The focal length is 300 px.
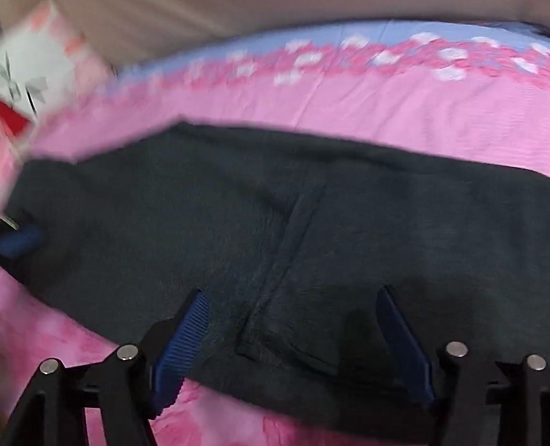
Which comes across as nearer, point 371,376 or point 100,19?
point 371,376

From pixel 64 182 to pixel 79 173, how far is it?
0.087ft

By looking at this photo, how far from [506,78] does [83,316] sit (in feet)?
1.54

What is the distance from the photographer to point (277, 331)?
0.15 meters

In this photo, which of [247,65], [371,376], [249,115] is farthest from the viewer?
[247,65]

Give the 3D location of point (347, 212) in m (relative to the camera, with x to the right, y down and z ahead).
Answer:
(0.045, -0.007, 0.181)

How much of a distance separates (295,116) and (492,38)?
1.118ft

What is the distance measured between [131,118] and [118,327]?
1.147 feet

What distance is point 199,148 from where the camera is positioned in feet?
0.88

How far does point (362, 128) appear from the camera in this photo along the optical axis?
234mm

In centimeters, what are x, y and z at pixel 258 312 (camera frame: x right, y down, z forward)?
(-0.9, 4.8, 15.6)

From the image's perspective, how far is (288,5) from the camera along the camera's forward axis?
38.0 centimetres

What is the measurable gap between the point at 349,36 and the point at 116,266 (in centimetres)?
42.8

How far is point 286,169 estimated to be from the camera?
219 mm

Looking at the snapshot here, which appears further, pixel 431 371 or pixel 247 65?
pixel 247 65

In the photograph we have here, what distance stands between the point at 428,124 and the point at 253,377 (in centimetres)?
22.8

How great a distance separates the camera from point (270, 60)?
0.39 metres

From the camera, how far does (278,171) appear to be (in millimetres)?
219

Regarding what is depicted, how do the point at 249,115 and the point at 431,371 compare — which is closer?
the point at 431,371

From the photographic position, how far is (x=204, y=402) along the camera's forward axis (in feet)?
0.44

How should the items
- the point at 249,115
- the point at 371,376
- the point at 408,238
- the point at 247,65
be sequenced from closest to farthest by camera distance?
the point at 371,376, the point at 408,238, the point at 249,115, the point at 247,65

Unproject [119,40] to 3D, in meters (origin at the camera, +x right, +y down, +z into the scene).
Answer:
(-0.379, -0.425, 0.535)

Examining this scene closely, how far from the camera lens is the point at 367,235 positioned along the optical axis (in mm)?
168
